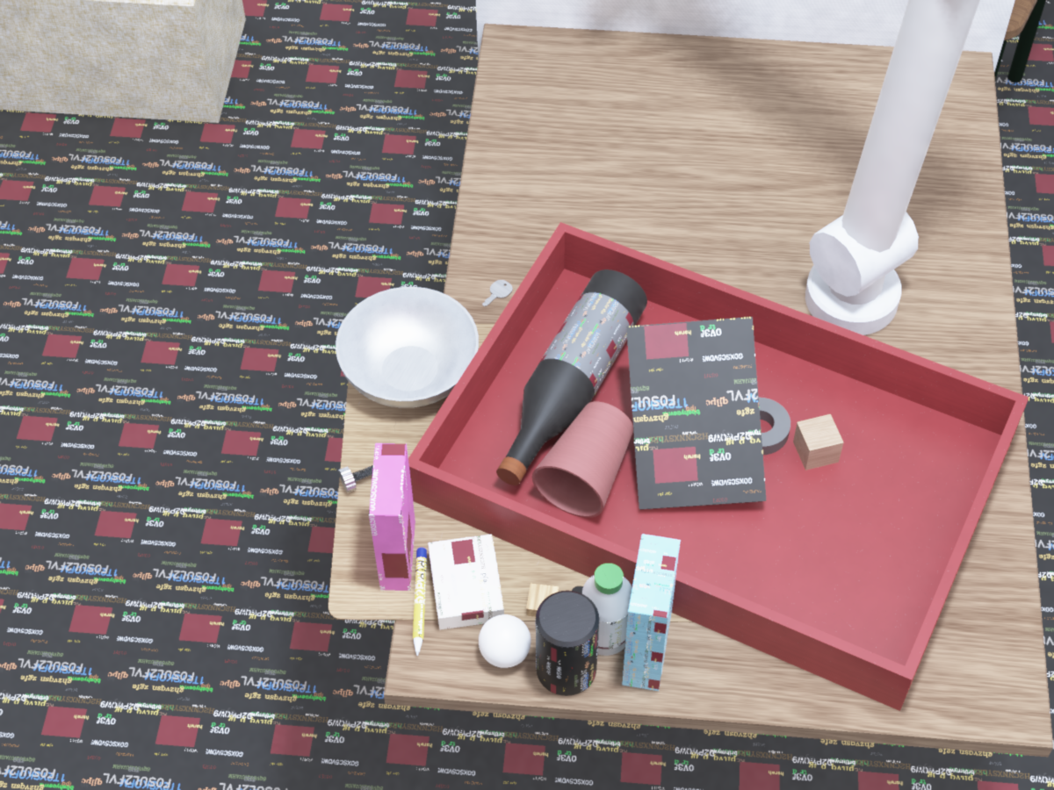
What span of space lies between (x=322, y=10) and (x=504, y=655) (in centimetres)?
202.2

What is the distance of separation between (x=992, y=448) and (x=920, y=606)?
23.9 cm

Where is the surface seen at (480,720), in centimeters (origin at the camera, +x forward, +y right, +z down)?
(267.1, -7.0, 49.1)

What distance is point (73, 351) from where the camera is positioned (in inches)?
121.20

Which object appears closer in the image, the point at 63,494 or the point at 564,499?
the point at 564,499

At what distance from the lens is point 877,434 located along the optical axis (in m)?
2.096

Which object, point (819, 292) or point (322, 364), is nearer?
point (819, 292)

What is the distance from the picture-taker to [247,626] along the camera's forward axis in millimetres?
2766

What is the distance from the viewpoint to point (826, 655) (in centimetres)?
187.6

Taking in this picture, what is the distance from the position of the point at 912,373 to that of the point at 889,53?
0.599 meters

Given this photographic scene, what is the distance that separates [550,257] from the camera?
2.172 m

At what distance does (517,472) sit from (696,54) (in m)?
0.770

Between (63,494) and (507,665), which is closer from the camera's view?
(507,665)

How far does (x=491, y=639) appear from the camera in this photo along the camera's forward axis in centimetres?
189.2

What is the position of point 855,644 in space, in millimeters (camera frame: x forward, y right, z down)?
(1937, 359, 273)

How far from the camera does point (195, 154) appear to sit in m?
3.346

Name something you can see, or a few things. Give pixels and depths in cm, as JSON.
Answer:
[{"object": "box", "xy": [465, 581], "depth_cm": 195.7}, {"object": "cup", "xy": [585, 461], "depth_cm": 197.6}]

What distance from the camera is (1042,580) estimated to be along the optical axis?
2802mm
